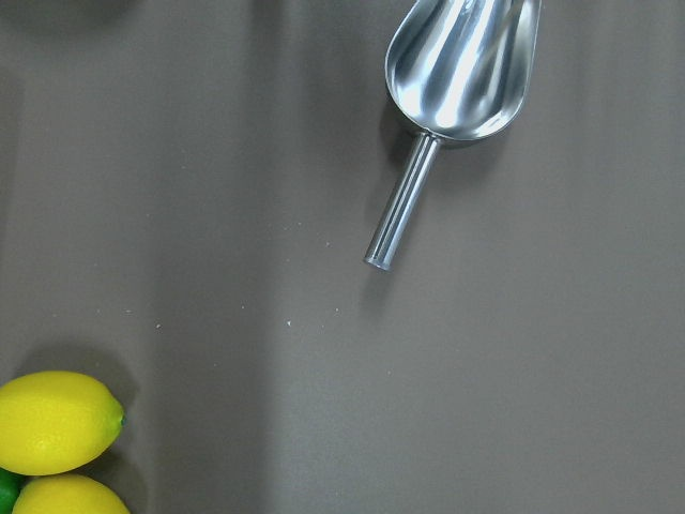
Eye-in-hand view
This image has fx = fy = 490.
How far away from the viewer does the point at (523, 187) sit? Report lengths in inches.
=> 14.5 inches.
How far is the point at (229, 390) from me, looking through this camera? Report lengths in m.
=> 0.369 metres.
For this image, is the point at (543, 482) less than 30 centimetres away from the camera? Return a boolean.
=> False
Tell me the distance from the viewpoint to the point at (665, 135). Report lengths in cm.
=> 36.8 centimetres.
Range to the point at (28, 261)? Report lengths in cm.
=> 36.6 centimetres.
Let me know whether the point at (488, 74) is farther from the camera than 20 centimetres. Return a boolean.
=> True
